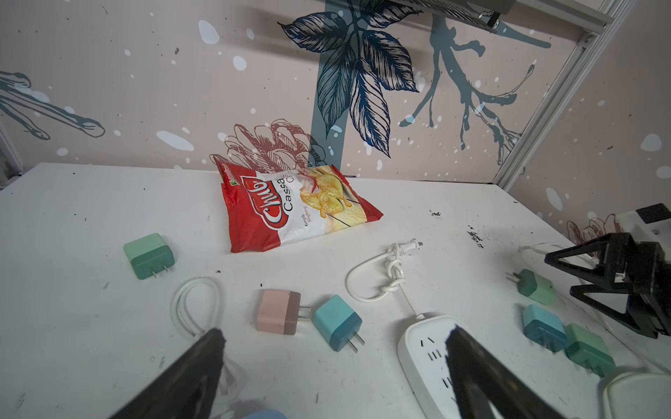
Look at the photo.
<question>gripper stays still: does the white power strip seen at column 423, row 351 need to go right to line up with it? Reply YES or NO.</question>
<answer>NO</answer>
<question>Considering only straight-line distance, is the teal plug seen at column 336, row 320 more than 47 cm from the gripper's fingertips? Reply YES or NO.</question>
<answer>NO</answer>
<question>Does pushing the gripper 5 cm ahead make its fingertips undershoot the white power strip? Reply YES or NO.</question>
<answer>YES</answer>
